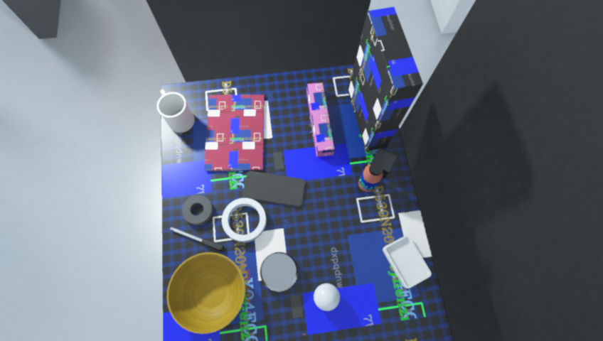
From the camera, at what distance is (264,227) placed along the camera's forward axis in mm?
881

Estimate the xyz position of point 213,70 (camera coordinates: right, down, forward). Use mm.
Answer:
(-320, -364, 1354)

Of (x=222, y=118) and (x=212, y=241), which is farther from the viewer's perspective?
(x=222, y=118)

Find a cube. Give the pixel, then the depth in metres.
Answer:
(385, 160), 0.906 metres

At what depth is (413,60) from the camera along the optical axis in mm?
710

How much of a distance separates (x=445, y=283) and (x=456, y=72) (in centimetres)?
71.0

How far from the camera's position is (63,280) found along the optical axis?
1.60 metres

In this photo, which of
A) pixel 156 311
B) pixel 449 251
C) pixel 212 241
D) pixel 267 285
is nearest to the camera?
pixel 267 285

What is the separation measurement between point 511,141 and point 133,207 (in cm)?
154.8

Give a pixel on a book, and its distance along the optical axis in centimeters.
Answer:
[235, 133], 96.7 centimeters

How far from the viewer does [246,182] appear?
92.3 centimetres

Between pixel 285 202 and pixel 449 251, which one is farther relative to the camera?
pixel 449 251

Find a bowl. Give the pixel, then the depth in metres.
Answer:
[205,293], 0.836 metres

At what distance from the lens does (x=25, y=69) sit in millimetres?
1965

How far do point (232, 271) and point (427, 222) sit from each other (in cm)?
82.2

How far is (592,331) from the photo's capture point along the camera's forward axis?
668 millimetres

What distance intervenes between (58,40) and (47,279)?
50.38 inches

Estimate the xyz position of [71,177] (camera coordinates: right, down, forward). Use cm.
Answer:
(-109.0, 3.2, 176.4)

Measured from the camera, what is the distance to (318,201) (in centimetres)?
91.9

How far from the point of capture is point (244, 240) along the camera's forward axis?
858 mm
